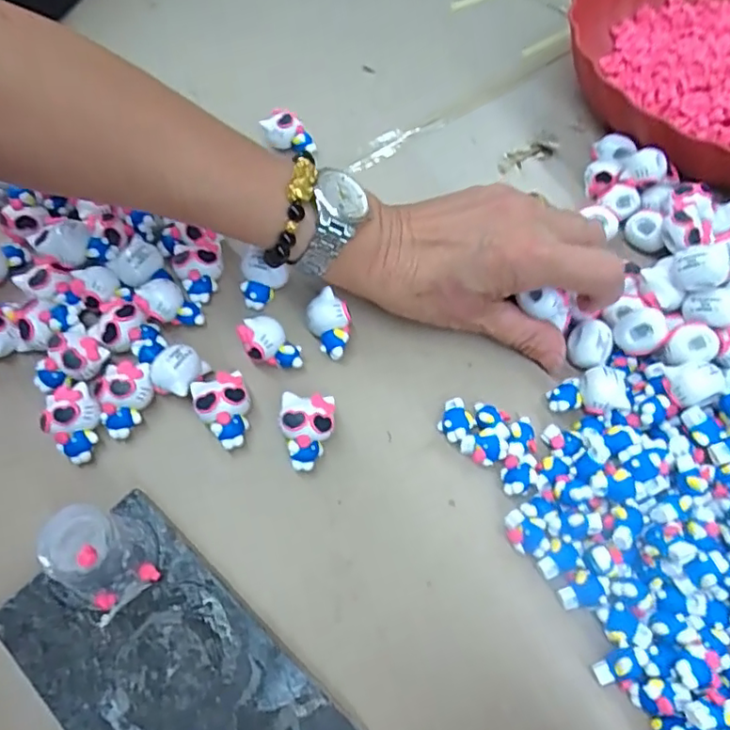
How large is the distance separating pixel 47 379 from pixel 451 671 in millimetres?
229

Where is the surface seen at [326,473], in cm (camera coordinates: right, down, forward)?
(-1.8, 5.2, 27.5)

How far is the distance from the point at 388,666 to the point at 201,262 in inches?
8.48

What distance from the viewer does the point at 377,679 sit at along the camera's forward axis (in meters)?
0.24

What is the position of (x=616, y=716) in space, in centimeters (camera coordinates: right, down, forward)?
(10.1, 14.1, 23.1)

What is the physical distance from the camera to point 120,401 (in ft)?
0.88

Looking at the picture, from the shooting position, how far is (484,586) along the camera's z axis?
0.26 metres

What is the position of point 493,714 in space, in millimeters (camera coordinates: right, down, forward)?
(52, 141, 232)

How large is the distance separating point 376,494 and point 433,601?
0.174ft

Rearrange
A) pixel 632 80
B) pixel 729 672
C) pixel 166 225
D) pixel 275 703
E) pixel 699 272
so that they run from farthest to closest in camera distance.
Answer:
pixel 632 80, pixel 166 225, pixel 699 272, pixel 729 672, pixel 275 703

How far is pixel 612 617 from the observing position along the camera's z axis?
24.4 cm

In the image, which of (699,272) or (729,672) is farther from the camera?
(699,272)

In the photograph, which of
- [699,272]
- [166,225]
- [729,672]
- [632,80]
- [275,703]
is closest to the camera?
[275,703]

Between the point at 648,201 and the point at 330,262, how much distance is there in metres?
0.22

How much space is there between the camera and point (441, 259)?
0.28 metres

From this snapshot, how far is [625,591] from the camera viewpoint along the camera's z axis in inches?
9.60

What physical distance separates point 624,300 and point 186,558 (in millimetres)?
257

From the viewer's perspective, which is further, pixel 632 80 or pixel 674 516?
pixel 632 80

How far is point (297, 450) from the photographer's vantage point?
267 millimetres

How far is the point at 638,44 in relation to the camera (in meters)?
0.45

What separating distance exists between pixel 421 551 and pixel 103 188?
0.685ft

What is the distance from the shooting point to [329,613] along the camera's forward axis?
250mm

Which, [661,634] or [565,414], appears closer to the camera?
[661,634]
